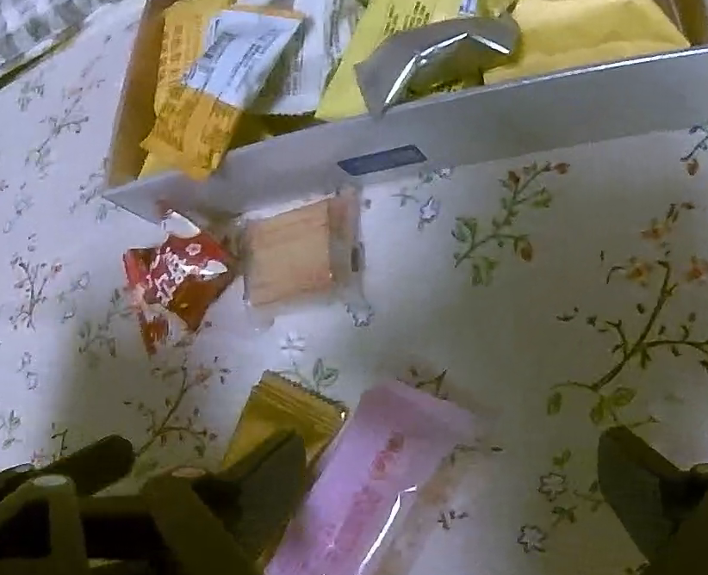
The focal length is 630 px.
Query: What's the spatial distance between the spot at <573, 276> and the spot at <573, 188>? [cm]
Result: roughly 3.3 cm
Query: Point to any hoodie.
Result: hoodie not visible
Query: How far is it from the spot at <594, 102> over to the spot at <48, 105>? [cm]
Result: roughly 35.5 cm
